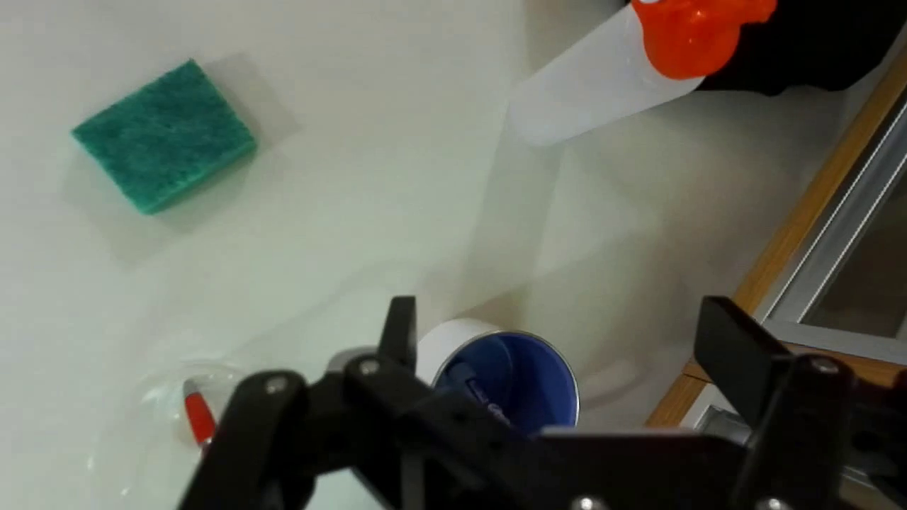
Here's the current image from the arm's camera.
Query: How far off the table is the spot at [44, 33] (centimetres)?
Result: 0.0cm
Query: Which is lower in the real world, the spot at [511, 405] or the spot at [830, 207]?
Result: the spot at [511, 405]
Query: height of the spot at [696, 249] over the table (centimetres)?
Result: 0.0cm
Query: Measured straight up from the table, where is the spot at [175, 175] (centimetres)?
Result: 2.2cm
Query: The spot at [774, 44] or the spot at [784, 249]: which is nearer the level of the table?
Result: the spot at [774, 44]
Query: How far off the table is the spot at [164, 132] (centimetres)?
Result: 2.1cm
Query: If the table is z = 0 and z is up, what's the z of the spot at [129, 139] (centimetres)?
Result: 2.1cm
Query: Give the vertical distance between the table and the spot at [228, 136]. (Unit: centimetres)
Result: 2.0cm
